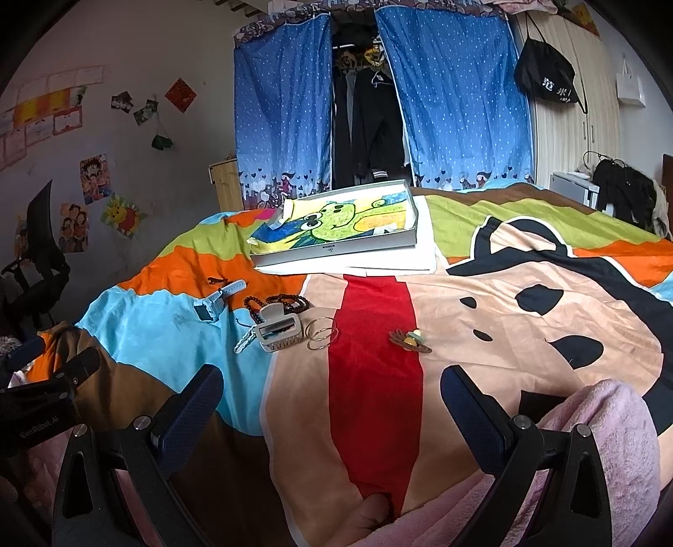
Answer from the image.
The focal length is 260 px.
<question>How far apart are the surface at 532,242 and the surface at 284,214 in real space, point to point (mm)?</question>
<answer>Best guess: 618 mm.</answer>
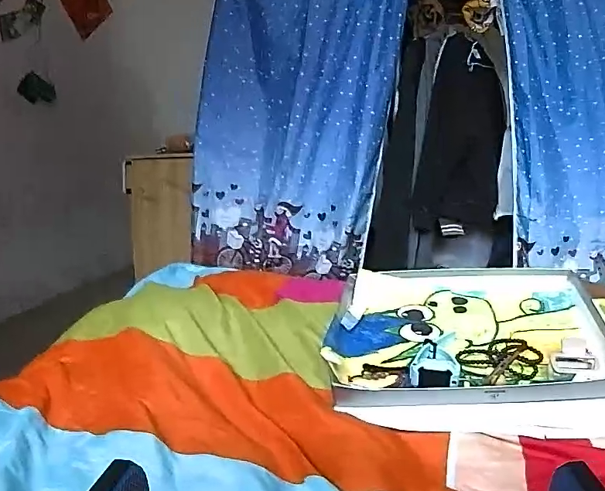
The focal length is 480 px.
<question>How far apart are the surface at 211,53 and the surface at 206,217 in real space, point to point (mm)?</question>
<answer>Best guess: 543 mm.</answer>
